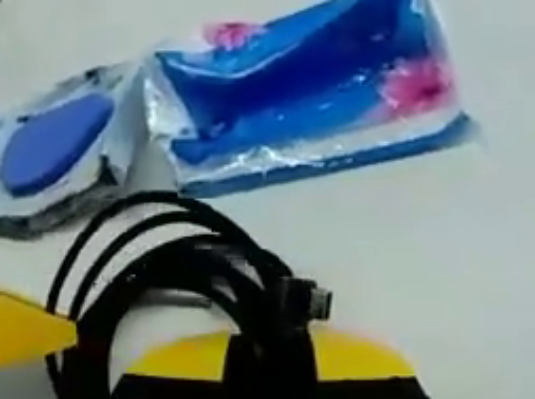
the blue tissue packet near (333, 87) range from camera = 19.2 cm
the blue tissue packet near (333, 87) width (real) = 13.1 cm
